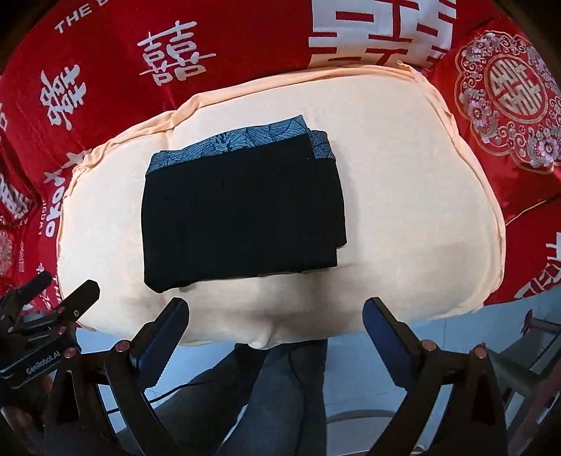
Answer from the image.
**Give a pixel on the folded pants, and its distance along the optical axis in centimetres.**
(x=242, y=207), 25.5 cm

